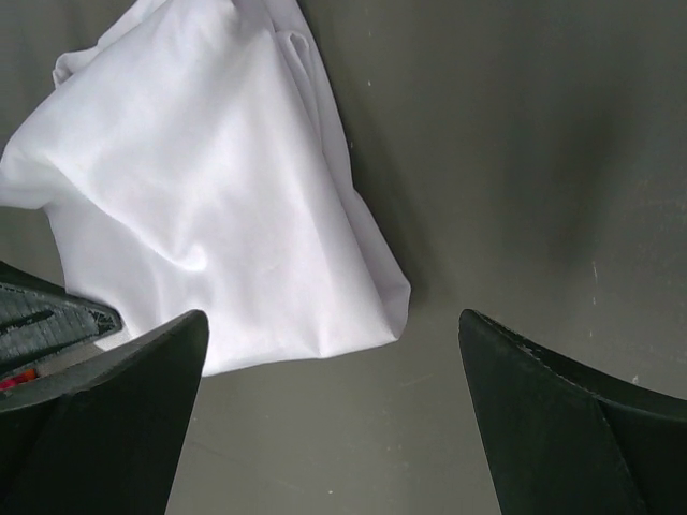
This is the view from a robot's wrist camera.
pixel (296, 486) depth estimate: 30.2 centimetres
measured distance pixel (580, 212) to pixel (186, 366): 14.7 centimetres
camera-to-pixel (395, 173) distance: 18.6 centimetres
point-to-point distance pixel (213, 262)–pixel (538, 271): 15.3 centimetres
